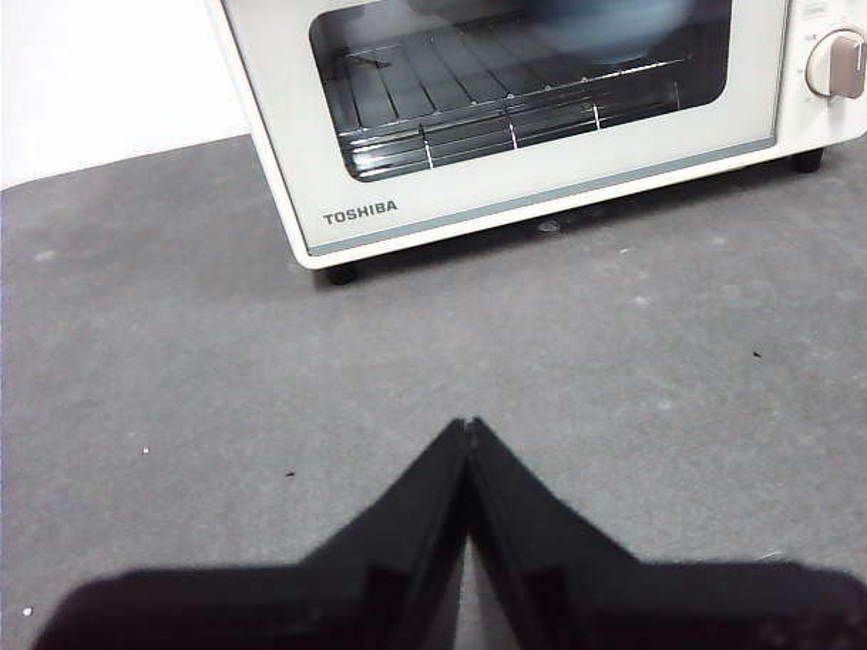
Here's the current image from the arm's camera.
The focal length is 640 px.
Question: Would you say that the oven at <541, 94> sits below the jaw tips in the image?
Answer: No.

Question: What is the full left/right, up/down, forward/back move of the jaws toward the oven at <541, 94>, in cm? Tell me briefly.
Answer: 4.0 cm right, 5.7 cm up and 26.5 cm forward from the fingertips.

